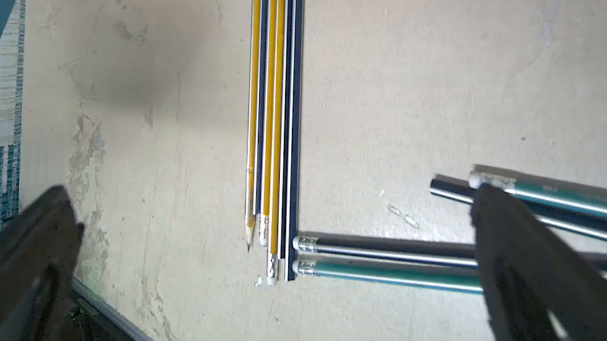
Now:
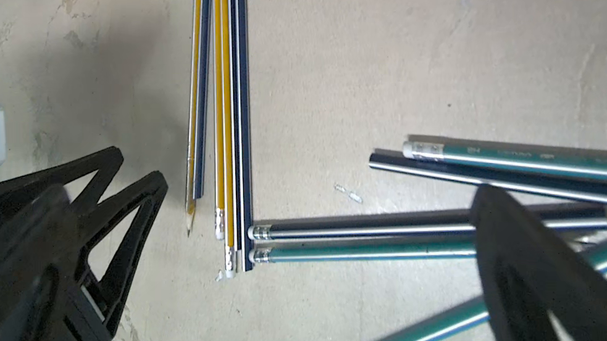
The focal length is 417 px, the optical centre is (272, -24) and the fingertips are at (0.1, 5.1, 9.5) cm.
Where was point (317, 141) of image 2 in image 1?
[372, 159]
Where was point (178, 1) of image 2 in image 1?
[232, 3]
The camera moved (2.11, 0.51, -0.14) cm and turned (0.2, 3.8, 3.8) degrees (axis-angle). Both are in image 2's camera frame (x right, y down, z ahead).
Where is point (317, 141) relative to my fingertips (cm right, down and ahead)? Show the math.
Match in image 1: (372, 159)
Lens distortion: small
Corrected for the turn = (372, 159) rotated by (-0.2, -3.8, -3.8) degrees = (355, 152)
Parallax in x = 355 - 317 = 38 px
Pixels from centre = 355 - 272 = 83 px
Depth = (focal length * move right - pixels from centre * move ahead) / parallax = (417 * 2.11 - 83 * (-0.14)) / 38 = (879.87 - (-11.62)) / 38 = 891.49 / 38 = 23.5 cm
Right of the camera: about 2.6 cm
Down from the camera: about 8.7 cm
Offset = (right, down, depth) - fingertips = (2.6, 8.7, 23.5) - (0.1, 5.1, 9.5) = (2.5, 3.6, 14.0) cm
Between the fingers? no
